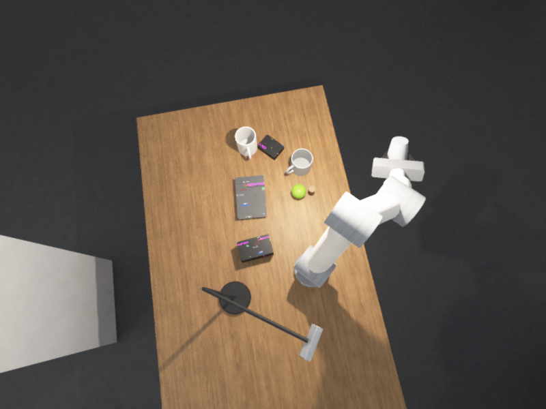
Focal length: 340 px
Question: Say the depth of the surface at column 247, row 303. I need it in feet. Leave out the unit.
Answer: 4.4

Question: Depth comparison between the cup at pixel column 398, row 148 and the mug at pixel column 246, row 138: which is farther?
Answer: mug

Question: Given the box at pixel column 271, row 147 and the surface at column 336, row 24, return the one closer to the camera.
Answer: box at pixel column 271, row 147

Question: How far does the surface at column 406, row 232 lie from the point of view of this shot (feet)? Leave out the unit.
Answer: 6.7

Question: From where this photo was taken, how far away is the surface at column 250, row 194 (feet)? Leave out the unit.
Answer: 4.8

